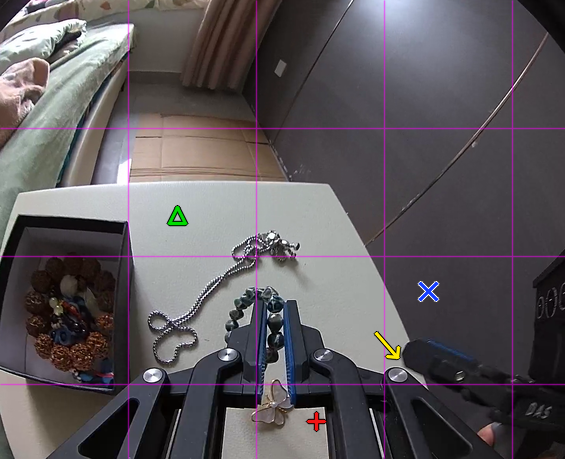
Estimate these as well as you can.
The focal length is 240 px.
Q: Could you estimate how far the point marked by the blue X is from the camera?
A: Approx. 21.2in
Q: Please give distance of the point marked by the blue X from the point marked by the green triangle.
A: Approx. 23.8in
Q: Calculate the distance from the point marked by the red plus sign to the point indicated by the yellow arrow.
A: Approx. 4.9in
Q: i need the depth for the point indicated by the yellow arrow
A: Approx. 8.9in
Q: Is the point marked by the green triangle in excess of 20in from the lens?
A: Nope
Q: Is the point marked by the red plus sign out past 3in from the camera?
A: Yep
